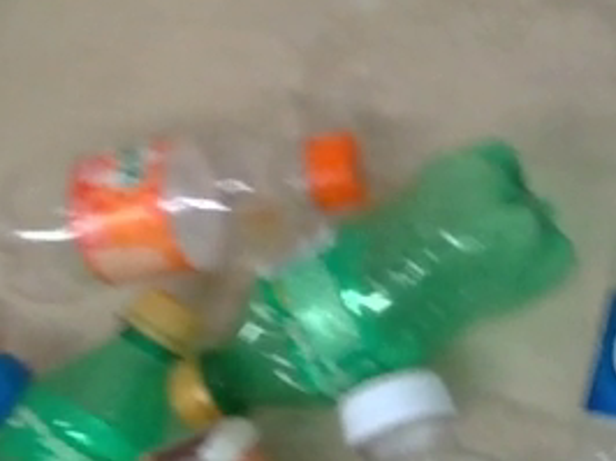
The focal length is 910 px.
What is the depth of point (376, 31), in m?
0.419
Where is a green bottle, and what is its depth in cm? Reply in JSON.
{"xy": [466, 246], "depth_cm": 30.9}
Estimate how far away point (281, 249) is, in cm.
39.7
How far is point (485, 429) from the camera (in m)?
0.342
